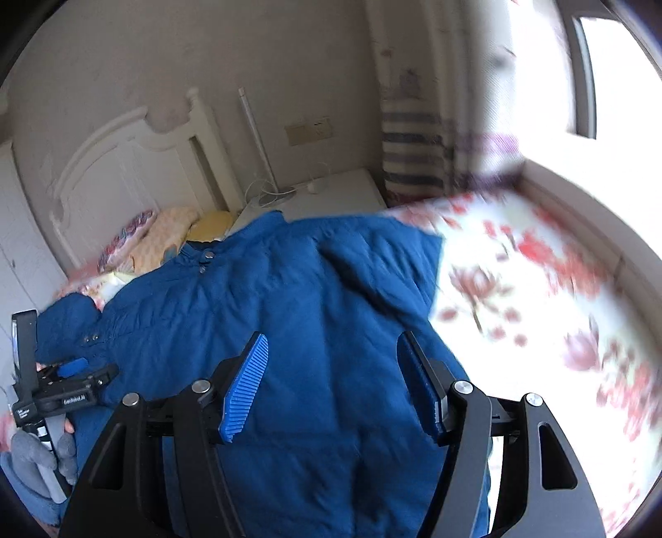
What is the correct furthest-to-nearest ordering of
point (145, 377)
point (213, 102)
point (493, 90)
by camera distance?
point (213, 102), point (493, 90), point (145, 377)

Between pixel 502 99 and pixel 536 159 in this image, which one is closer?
pixel 502 99

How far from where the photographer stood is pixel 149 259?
28.92 inches

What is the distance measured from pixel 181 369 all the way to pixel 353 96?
1000 mm

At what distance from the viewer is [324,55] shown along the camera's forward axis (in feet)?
2.26

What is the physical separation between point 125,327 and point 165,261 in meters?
0.62

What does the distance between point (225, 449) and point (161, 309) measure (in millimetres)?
198

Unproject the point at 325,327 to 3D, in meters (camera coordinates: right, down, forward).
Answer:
(-0.006, 0.039, 0.182)

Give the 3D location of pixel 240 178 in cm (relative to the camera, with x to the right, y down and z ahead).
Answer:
(-39.2, -40.4, 98.1)

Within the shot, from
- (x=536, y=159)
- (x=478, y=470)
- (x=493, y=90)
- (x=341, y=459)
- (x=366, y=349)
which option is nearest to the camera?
(x=478, y=470)

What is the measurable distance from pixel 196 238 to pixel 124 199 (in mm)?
602

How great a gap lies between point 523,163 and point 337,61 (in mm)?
800

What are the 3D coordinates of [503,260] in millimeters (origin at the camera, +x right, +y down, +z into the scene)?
(177, -13, 223)

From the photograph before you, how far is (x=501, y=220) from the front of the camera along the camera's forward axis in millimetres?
272

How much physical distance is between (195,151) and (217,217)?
12.12 inches

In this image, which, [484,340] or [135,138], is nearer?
[484,340]

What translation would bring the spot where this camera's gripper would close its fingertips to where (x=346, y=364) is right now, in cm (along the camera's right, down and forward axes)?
(0.8, 2.1, 2.5)

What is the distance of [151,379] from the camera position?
17.7 cm

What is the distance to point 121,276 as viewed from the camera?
43.1 centimetres

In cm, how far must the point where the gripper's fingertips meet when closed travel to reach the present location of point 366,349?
3.6

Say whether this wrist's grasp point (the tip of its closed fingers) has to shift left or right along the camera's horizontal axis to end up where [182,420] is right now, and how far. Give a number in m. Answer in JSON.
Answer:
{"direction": "left", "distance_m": 0.044}

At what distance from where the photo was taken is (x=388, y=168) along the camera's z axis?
713 millimetres

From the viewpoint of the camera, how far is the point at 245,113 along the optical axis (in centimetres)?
78.3

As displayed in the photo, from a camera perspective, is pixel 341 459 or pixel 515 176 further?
pixel 515 176

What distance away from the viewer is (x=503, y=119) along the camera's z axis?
23.7 centimetres

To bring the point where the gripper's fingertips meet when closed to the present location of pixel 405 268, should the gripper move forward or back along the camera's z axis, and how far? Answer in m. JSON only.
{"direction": "forward", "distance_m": 0.068}

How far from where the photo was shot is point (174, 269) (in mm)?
342
